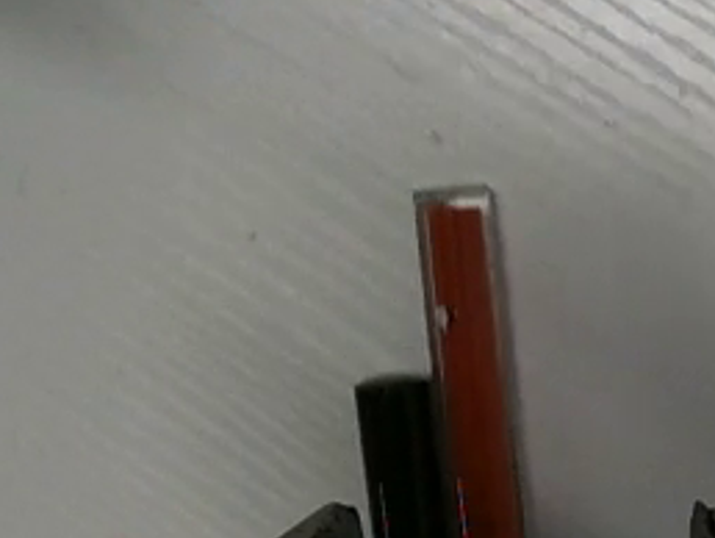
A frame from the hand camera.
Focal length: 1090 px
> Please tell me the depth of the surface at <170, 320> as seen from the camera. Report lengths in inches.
It's 8.3 in away.
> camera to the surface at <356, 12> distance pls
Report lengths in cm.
Depth: 19.5 cm.
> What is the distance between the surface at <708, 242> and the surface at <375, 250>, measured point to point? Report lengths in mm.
Just about 59 mm.
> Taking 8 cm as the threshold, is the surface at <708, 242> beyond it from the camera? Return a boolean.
true
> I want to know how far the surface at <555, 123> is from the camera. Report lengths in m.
Approximately 0.187 m.
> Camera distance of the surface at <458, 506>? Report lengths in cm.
Somewhere near 18.9 cm.
